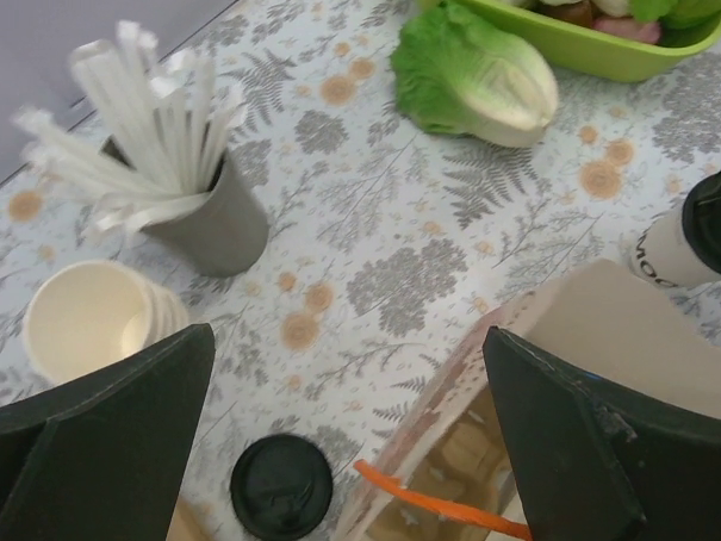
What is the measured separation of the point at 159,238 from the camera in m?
0.383

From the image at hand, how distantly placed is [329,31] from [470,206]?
283mm

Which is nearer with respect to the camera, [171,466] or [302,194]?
[171,466]

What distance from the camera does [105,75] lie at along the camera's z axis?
0.342 m

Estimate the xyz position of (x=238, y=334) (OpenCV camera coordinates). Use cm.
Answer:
(-12.7, 6.7, 48.5)

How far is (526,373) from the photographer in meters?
0.115

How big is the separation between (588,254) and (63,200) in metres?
0.587

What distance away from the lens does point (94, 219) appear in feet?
0.961

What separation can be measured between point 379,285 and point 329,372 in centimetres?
10.4

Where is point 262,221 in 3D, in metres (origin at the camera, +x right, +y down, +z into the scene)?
(-0.102, -0.051, 0.488)

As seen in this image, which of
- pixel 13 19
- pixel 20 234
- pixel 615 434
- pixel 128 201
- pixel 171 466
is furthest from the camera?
pixel 20 234

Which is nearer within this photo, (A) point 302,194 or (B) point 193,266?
(B) point 193,266

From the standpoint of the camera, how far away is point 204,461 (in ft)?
1.484

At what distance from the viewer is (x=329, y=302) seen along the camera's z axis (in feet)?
1.609

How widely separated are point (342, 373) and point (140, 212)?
249 millimetres

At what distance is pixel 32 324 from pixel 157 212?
0.113 m

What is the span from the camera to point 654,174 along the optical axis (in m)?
0.517

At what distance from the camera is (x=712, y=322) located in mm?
473

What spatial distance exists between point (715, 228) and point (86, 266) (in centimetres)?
46.7

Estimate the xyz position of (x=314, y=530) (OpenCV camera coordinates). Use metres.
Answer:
(-0.044, 0.246, 0.433)

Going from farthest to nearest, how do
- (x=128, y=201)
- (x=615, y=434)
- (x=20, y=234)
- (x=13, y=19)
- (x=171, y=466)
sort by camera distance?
(x=20, y=234) > (x=13, y=19) > (x=128, y=201) > (x=171, y=466) > (x=615, y=434)

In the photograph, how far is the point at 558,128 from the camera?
534 mm
